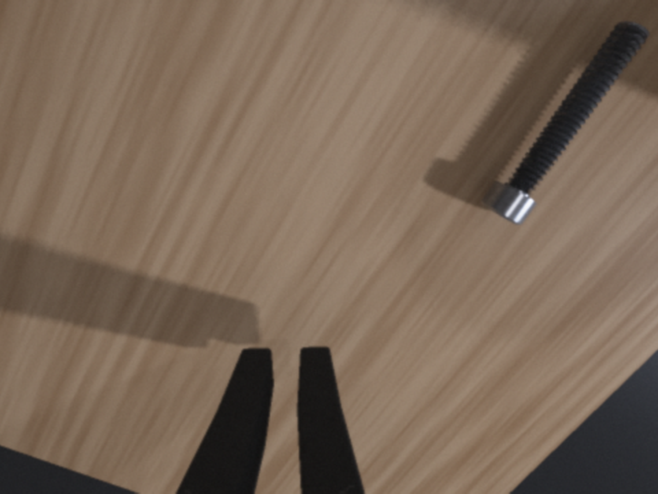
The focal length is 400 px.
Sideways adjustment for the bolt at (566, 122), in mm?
right: 72 mm
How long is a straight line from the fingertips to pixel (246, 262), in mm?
~33 mm
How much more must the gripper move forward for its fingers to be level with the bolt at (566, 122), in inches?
~0.3 in
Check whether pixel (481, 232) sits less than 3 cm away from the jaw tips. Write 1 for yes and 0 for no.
0
